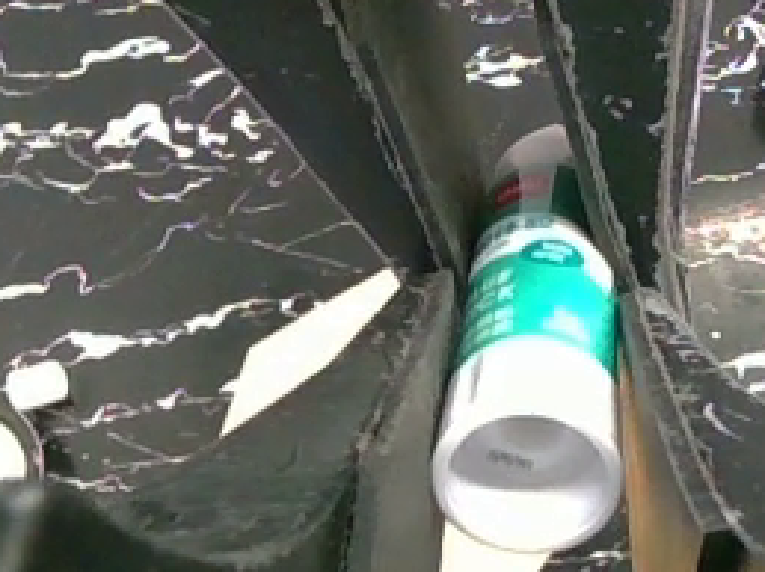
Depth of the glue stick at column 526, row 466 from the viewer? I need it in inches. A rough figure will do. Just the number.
5
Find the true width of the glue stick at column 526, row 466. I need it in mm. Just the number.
17
